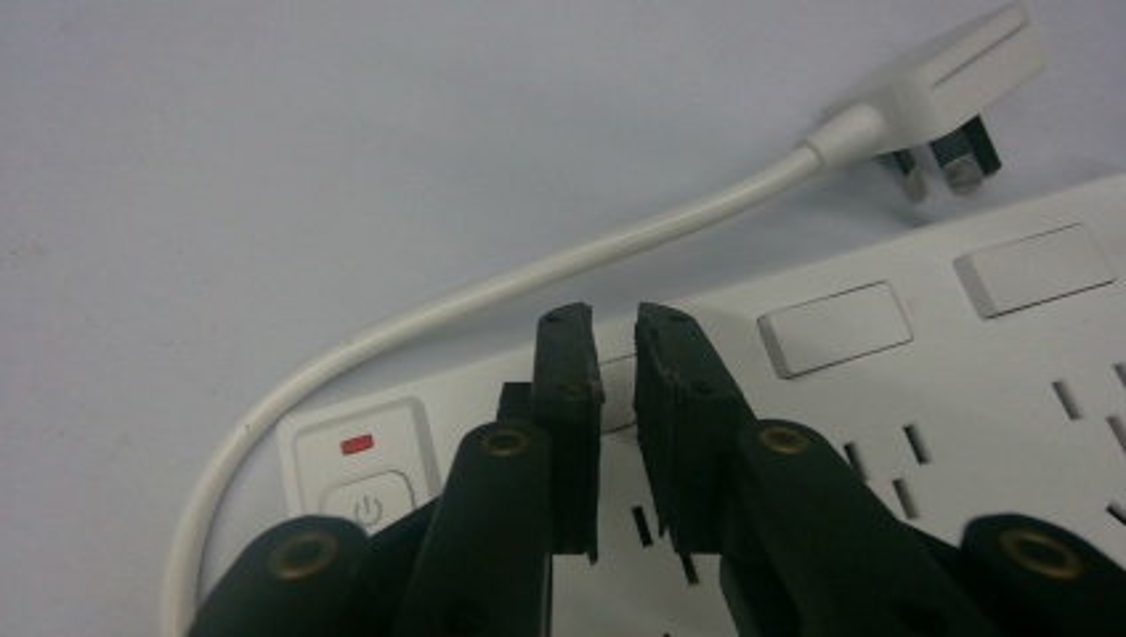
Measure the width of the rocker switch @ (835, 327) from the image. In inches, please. 0.5 in
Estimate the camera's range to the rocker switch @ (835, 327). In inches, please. 4.7 in
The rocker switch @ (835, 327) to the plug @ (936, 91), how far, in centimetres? 5.5 cm
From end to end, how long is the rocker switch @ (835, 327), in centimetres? 2.9 cm
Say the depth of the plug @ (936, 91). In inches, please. 4.8 in
